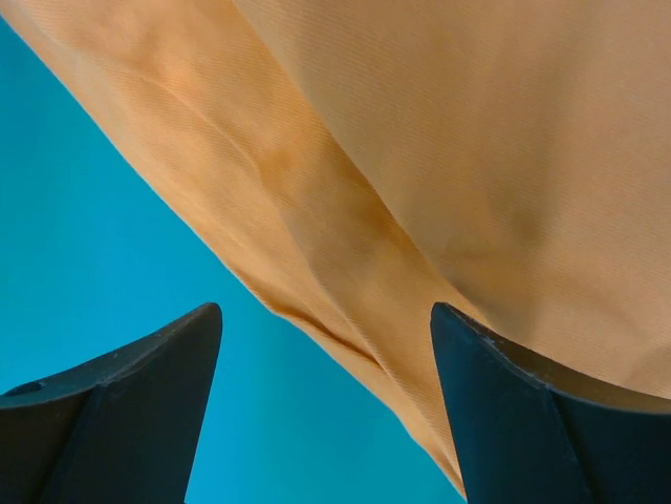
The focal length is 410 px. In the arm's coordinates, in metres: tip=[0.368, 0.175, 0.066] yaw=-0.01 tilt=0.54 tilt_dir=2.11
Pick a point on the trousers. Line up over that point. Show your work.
Trousers: pixel (440, 158)
Spot straight below the gripper: (348, 272)
Offset right in the image: about 0.033 m
Offset up in the image: about 0.052 m
Image right, in the arm's axes = (cos(yaw), sin(yaw)) = (cos(-0.01), sin(-0.01)) = (1.000, -0.010)
Image up, in the arm's axes = (-sin(yaw), cos(yaw)) = (0.010, 1.000)
Move = offset right * image right + offset up * image up = 0.033 * (1.000, -0.010) + 0.052 * (0.010, 1.000) = (0.034, 0.052) m
Target = tip + move = (0.368, 0.175) + (0.034, 0.052) = (0.402, 0.227) m
Length of the move = sqrt(0.034^2 + 0.052^2) = 0.062 m
Lined up already (within 0.02 m)? 0.062 >= 0.02, so no
